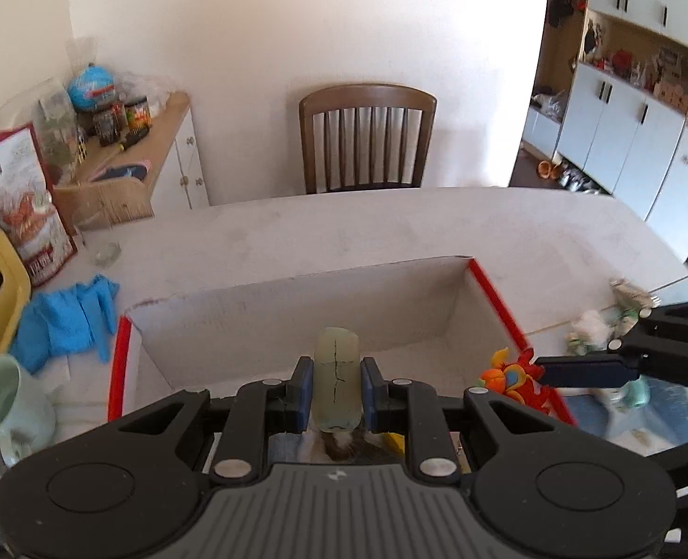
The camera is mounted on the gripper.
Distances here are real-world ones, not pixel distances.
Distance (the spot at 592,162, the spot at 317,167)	84.6 in.
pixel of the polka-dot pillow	Not in frame.
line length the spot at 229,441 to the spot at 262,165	45.5 in.
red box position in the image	494,300
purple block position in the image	No purple block in this image.
